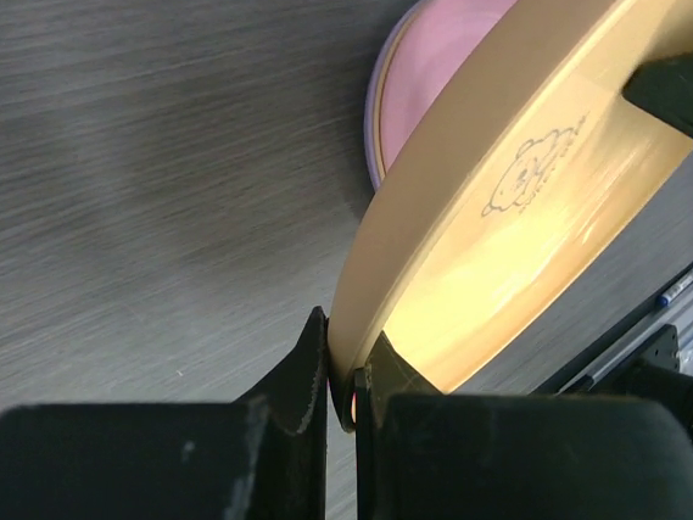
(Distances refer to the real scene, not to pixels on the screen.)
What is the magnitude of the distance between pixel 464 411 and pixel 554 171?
16.2cm

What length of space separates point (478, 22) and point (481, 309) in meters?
0.22

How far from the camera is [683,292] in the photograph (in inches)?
22.47

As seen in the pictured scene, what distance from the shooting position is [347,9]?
0.29m

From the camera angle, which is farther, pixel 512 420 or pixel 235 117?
pixel 235 117

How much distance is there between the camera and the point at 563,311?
0.45 m

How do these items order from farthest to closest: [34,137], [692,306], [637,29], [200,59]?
[692,306] > [200,59] > [34,137] > [637,29]

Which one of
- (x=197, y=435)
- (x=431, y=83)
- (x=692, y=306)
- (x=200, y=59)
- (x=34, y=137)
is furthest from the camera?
(x=692, y=306)

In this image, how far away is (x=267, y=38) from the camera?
271mm

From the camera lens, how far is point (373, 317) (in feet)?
0.31

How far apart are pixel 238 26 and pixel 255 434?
272 mm

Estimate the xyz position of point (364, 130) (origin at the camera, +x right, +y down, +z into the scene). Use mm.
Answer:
(12, -80, 296)

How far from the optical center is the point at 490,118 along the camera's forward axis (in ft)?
0.26

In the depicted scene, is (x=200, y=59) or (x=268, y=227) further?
(x=268, y=227)

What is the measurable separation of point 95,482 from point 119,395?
0.824ft

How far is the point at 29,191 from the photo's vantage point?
0.22m

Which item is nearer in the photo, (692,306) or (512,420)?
(512,420)

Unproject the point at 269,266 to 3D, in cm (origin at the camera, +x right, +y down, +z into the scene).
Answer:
(-4.6, 0.4, 28.9)

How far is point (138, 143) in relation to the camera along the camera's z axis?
24.3cm

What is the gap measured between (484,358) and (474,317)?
0.081ft

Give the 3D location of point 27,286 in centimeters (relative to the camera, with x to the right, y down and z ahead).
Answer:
(-15.0, 1.3, 22.6)

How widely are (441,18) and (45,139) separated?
9.24 inches

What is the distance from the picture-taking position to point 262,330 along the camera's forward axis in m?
0.29
